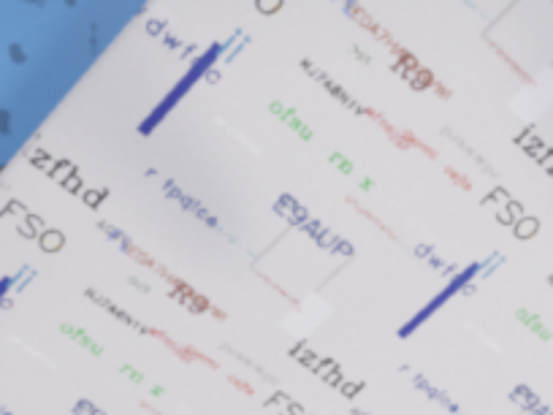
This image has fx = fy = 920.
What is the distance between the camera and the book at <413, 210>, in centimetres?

About 15.1 centimetres from the camera.

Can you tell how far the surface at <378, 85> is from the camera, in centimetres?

It's about 14.3 centimetres away.

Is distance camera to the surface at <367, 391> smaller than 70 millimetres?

Nope.

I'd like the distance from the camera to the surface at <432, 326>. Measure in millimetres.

About 161 millimetres.

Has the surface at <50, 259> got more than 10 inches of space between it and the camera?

Nope.

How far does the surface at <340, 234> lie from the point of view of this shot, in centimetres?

15.5 centimetres.

